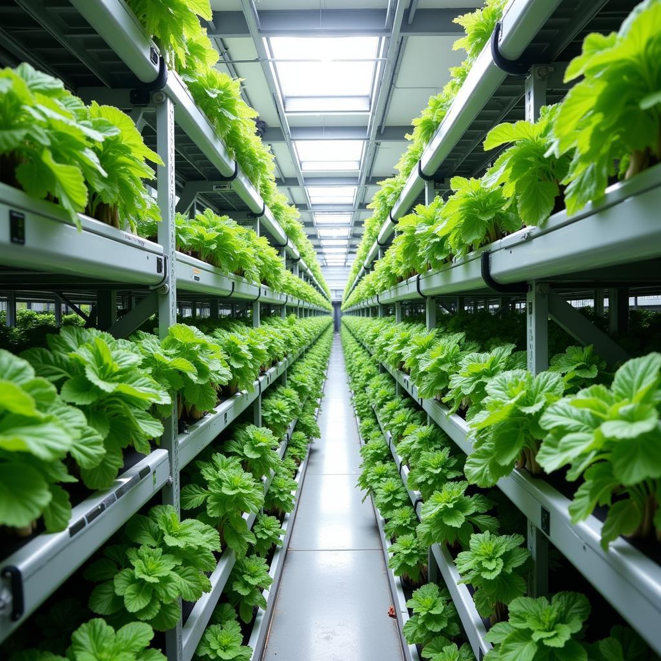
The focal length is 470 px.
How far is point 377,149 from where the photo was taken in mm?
8266

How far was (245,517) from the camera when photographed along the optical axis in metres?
3.20

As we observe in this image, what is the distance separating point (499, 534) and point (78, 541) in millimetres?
1702

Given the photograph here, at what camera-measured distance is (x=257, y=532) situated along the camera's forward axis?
3.37 meters

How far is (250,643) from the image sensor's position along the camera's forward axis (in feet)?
8.73

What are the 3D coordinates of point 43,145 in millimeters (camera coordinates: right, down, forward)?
(-603, -388, 986)

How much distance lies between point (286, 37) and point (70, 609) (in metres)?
5.10

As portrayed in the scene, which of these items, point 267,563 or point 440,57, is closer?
point 267,563

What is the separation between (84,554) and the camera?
1136 mm

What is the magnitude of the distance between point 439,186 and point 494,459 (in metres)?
2.82

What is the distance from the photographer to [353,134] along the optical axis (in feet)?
24.6

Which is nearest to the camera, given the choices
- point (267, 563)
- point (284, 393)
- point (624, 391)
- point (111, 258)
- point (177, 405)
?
point (624, 391)

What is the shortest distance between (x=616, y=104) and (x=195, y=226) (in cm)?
210

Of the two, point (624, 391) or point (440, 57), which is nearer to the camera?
point (624, 391)

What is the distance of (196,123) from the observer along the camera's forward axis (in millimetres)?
2426

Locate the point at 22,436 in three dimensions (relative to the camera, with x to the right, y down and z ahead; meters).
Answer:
(-0.53, 0.18, 0.81)

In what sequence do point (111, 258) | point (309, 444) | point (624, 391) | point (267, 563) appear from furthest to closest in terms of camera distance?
1. point (309, 444)
2. point (267, 563)
3. point (111, 258)
4. point (624, 391)

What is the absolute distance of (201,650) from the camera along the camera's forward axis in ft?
7.11

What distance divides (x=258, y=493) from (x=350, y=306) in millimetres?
13013

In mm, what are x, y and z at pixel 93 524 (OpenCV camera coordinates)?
(-599, 490, 1187)

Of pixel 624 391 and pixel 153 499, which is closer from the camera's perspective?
pixel 624 391

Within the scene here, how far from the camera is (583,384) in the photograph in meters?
1.47

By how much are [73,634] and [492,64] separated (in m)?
2.26
